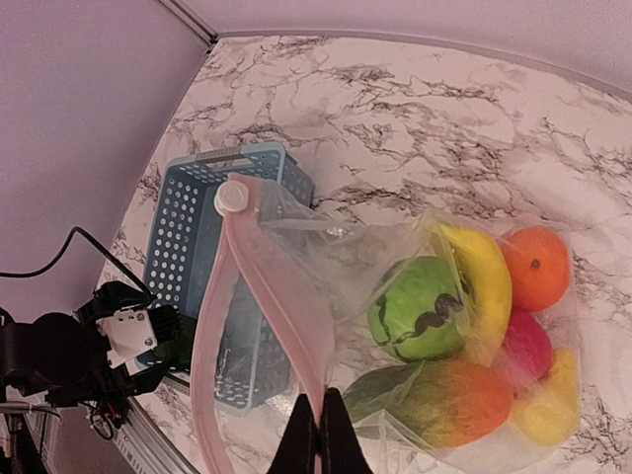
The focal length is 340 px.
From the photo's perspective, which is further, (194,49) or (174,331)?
(194,49)

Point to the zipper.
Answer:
(262,286)

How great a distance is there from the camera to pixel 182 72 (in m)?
0.681

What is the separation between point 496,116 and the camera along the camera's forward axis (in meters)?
0.342

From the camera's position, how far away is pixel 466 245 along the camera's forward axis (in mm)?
240

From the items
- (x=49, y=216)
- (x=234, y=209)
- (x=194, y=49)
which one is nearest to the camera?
(x=234, y=209)

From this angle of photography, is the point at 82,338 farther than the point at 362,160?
No

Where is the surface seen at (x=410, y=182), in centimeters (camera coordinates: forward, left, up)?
(37.5, -11.7, 5.9)

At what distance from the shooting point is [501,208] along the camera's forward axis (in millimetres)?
319

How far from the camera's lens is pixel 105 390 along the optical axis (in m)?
0.295

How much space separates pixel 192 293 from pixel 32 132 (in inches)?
17.53

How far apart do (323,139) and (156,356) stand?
365 millimetres

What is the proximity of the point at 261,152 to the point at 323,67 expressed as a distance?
206 millimetres

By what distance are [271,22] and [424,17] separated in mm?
308

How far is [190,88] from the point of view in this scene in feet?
2.105

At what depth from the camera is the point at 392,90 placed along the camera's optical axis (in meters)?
0.415

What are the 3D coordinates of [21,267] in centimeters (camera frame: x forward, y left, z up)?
(52.6, 59.0, -6.8)

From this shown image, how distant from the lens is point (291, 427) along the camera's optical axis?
74mm
